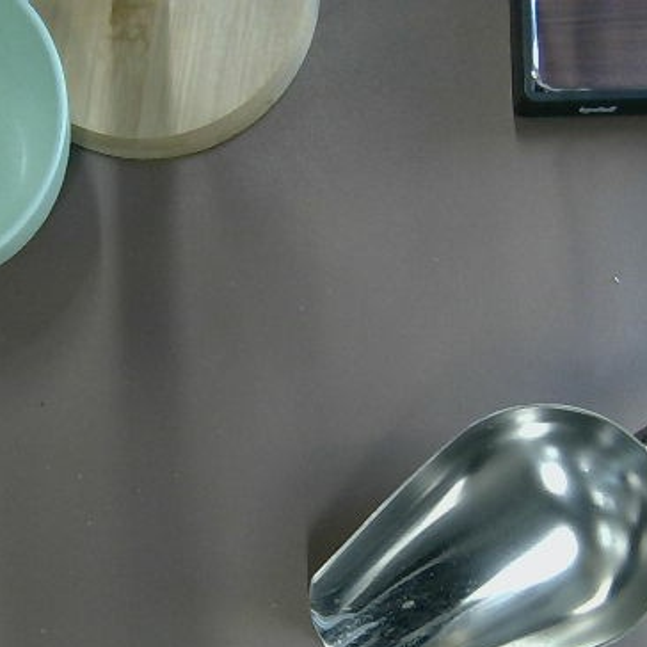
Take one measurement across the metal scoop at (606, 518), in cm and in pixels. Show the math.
Physical span ≈ 8.3 cm
Edges: (557, 406), (646, 610)
Apparent span = sqrt((646 - 557)^2 + (610 - 406)^2) = 223 px
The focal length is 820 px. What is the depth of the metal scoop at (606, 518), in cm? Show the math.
Distance = focal length * physical span / apparent span = 820 * 8.3 / 223 = 30.5 cm
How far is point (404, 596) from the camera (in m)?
0.327
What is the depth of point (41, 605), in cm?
35.0
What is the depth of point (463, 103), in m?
0.362
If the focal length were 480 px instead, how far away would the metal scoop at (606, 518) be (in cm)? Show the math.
Distance = focal length * physical span / apparent span = 480 * 8.3 / 223 = 17.9 cm
